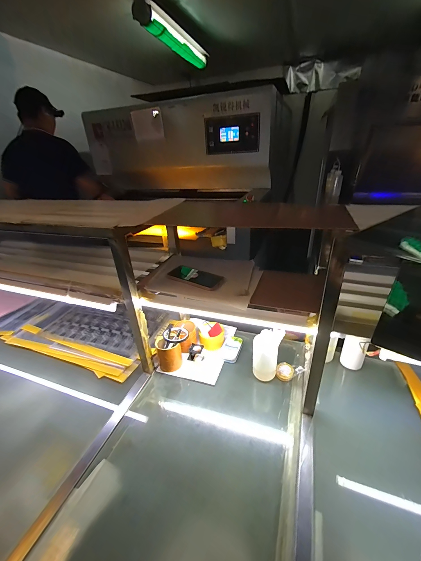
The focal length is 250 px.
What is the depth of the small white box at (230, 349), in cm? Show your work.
Endpoints: (235, 336), (226, 362)
True span ≈ 9.8 cm
Span in the image = sqrt((235 - 226)^2 + (362 - 336)^2) = 28 px
Distance = focal length * true span / span in the image = 250 * 9.8 / 28 = 87.5 cm
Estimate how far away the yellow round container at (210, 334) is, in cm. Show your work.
Endpoints: (211, 321), (211, 351)
True span ≈ 10.8 cm
Span in the image = 351 - 321 = 30 px
Distance = focal length * true span / span in the image = 250 * 10.8 / 30 = 90.0 cm
